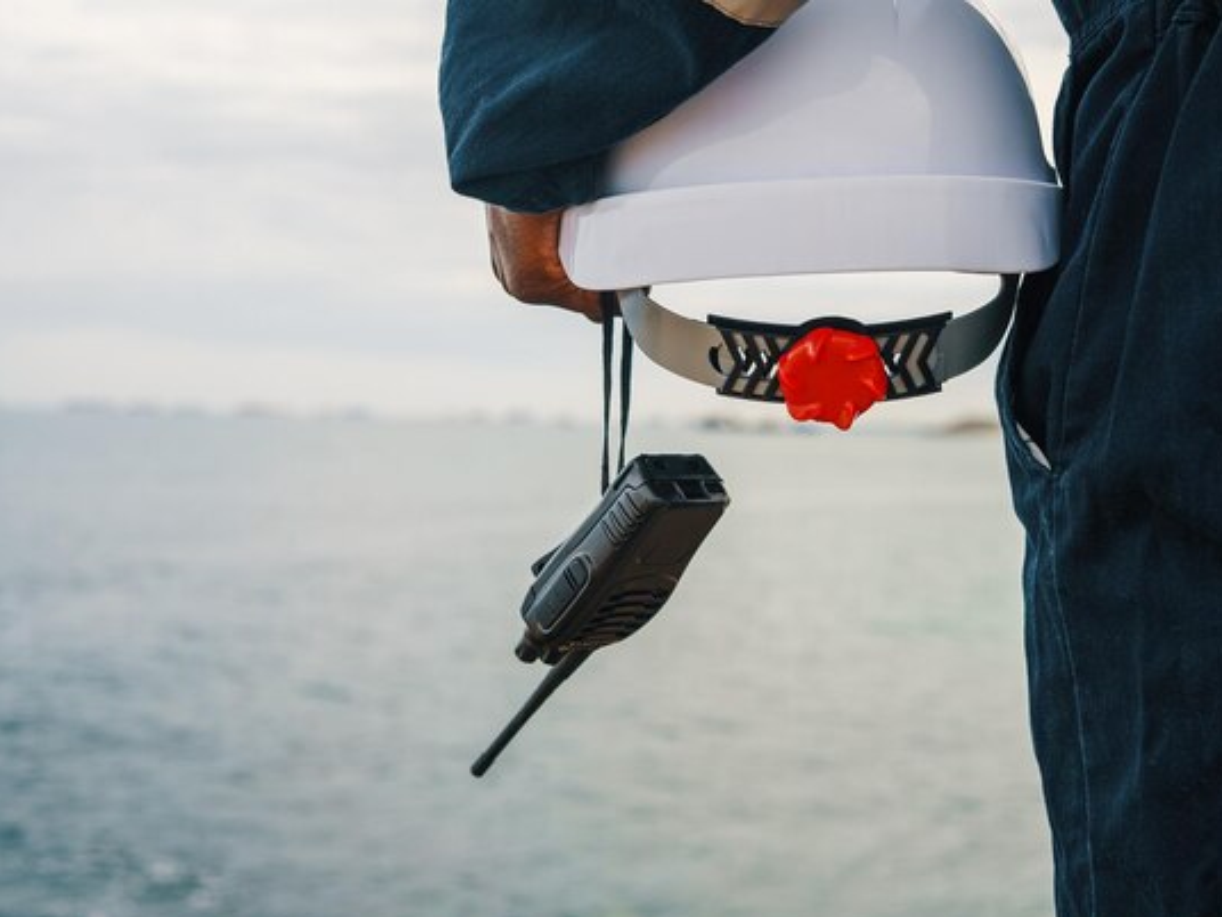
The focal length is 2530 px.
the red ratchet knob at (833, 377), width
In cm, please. 4.5 cm
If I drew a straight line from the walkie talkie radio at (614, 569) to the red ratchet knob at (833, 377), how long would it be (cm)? 15.6 cm
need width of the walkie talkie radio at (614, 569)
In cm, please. 5.3 cm
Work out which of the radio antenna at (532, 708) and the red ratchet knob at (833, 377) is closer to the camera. the red ratchet knob
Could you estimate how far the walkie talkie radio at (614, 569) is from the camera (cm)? 116.1 cm
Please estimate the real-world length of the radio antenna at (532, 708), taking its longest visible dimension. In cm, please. 8.3 cm
